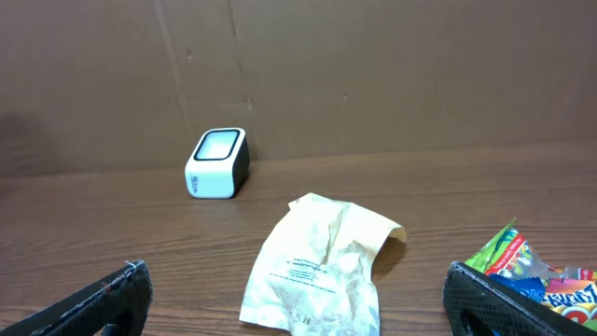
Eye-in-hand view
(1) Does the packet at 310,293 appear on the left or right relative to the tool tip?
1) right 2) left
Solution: 1
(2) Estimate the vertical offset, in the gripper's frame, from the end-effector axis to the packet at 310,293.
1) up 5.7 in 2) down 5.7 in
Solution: 2
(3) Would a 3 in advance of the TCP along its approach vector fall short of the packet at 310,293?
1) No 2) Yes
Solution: 2
